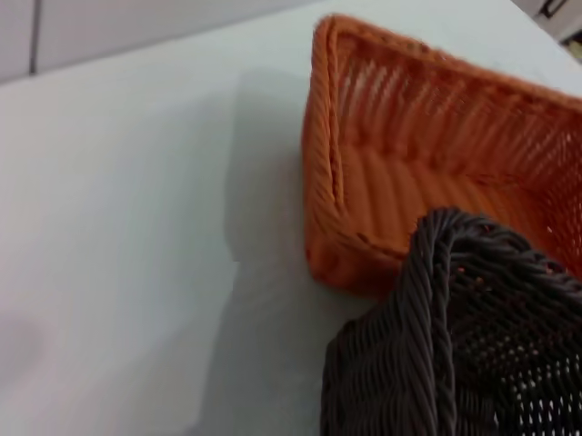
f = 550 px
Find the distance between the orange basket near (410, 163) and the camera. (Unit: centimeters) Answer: Approximately 47.0 cm
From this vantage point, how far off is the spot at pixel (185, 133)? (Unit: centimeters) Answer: Approximately 39.3 cm
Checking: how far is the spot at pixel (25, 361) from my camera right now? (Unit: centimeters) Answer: Approximately 27.6 cm
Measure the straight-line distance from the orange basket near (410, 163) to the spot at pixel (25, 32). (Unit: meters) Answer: Approximately 0.302 m
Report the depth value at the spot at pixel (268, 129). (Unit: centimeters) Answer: Approximately 42.8 cm
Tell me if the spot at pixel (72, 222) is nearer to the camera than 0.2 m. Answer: No
